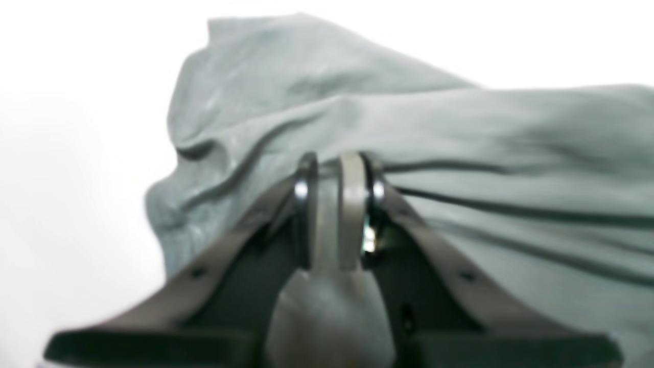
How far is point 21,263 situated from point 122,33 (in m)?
0.16

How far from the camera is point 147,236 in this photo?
170 millimetres

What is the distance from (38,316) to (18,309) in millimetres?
15

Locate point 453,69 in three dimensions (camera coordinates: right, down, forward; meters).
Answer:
(0.070, -0.068, 0.160)

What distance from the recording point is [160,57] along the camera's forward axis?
0.16 m

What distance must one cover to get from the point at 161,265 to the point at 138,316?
0.14 m

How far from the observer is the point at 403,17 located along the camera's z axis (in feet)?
0.52

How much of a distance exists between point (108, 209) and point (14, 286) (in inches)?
3.35

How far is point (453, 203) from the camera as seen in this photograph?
0.14 m

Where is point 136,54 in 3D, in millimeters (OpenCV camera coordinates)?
(-116, -78, 162)

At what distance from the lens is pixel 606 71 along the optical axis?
0.522 ft

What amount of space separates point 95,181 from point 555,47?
11.20 inches

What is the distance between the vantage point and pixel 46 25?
0.16 m

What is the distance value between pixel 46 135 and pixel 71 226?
58 mm

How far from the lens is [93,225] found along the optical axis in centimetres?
17.1

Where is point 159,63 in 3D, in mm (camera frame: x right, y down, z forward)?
(-102, -73, 162)

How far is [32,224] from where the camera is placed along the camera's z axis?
171 mm

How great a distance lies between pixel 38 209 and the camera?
17.1cm
